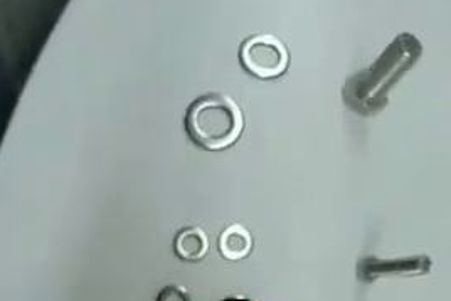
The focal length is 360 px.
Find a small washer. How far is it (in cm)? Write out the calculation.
Position in the image: (265, 41)
Opposite edges: (239, 56), (288, 56)
Apparent span = 288 - 239 = 49 px
True span ≈ 3.4 cm
Distance from the camera = focal length × true span / apparent span = 360 × 3.4 / 49 = 25.0 cm
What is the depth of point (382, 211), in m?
0.210
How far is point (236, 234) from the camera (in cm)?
19.6
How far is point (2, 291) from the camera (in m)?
0.170
